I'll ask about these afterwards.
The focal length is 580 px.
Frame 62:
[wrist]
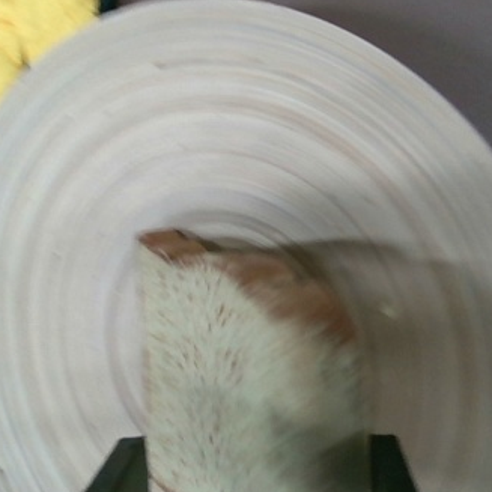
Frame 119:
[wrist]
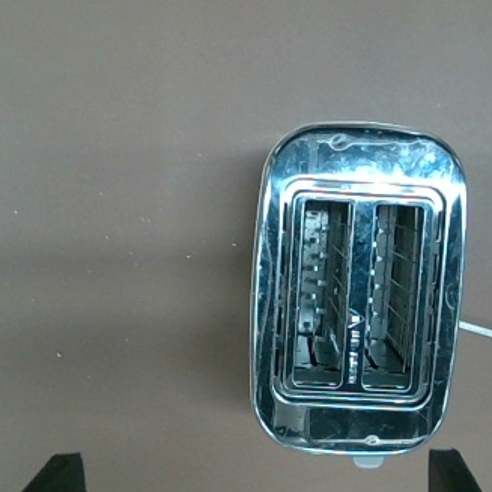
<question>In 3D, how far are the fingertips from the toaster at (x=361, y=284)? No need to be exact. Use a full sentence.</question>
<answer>Distance from the claw tips to the toaster at (x=361, y=284) is estimated at 28 centimeters.</answer>
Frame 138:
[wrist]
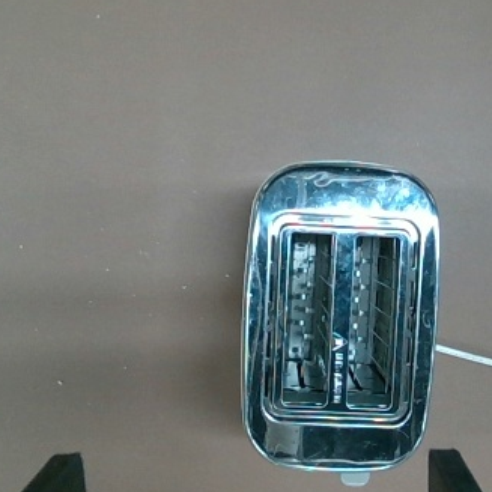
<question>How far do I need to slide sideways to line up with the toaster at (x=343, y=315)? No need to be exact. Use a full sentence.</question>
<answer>I need to move sideways to line up with the toaster at (x=343, y=315), and the move is 5 centimeters to the right.</answer>
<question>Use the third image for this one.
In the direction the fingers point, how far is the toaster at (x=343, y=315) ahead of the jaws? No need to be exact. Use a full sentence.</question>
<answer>The fingertips would come level with the toaster at (x=343, y=315) after a forward move of 30 centimeters.</answer>
